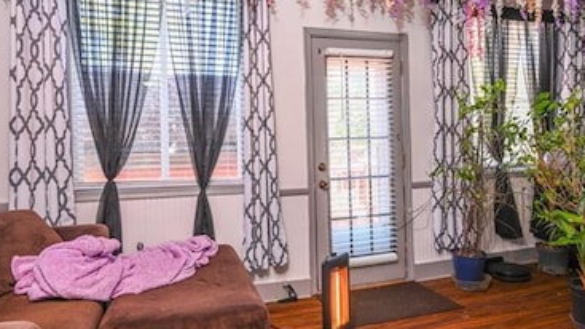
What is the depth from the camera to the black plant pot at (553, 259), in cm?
343.5
